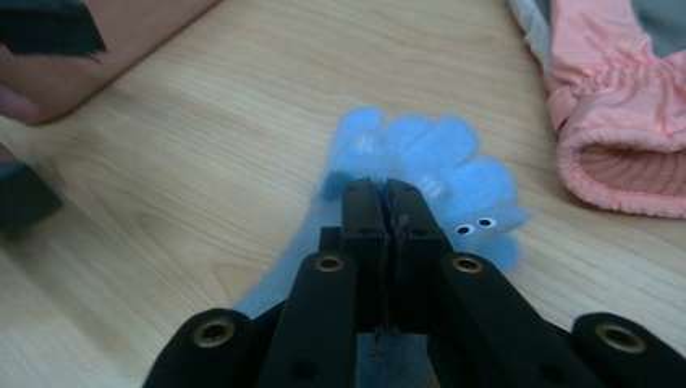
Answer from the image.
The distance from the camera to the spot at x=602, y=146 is 14.3 cm.
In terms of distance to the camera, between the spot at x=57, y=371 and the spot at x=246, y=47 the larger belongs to the spot at x=246, y=47.
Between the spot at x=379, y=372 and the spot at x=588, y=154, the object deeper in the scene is the spot at x=588, y=154.
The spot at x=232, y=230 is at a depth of 18.2 cm.
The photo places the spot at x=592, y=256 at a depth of 15.4 cm.
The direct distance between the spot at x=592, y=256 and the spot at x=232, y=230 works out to 17.0 cm.
